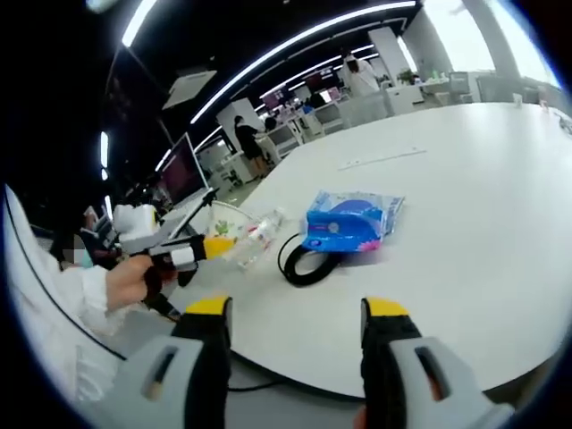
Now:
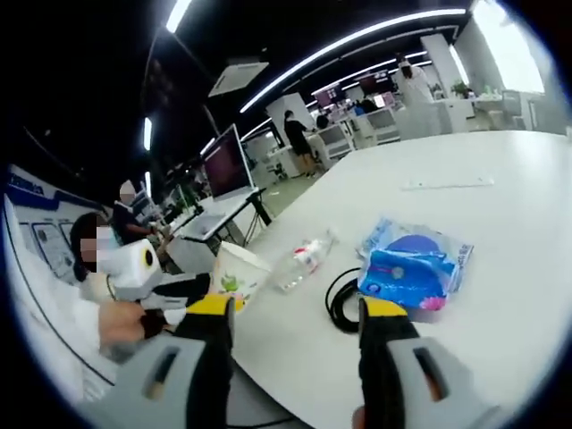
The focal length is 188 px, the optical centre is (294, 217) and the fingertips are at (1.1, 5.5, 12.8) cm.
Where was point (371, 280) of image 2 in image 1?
[311, 237]
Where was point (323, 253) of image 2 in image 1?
[273, 230]
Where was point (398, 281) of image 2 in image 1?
[335, 235]
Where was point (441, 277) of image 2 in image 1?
[373, 225]
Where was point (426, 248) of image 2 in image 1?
[361, 207]
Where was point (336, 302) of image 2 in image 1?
[288, 264]
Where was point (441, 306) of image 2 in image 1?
[376, 247]
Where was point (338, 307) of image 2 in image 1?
[290, 268]
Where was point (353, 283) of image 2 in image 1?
[300, 246]
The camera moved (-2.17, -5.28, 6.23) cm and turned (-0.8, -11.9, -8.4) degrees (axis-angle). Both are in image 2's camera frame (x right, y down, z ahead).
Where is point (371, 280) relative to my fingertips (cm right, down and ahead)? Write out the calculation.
Same point in image 1: (311, 237)
Lens distortion: too large to triangulate
Estimated depth ≈ 24.4 cm
Right of the camera ≈ 11.1 cm
Down from the camera ≈ 9.1 cm
Offset = (right, down, depth) − fingertips = (11.1, 9.1, 24.4) − (1.1, 5.5, 12.8) = (10.0, 3.6, 11.6) cm
Is that point where the fingertips would close? no
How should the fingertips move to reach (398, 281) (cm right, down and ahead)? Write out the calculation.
Same point in image 1: (335, 235)
Lens distortion: too large to triangulate
Estimated depth ≈ 22.6 cm
Right of the camera ≈ 14.8 cm
Down from the camera ≈ 9.2 cm
Offset = (right, down, depth) − fingertips = (14.8, 9.2, 22.6) − (1.1, 5.5, 12.8) = (13.7, 3.7, 9.8) cm
Is that point where the fingertips would close? no
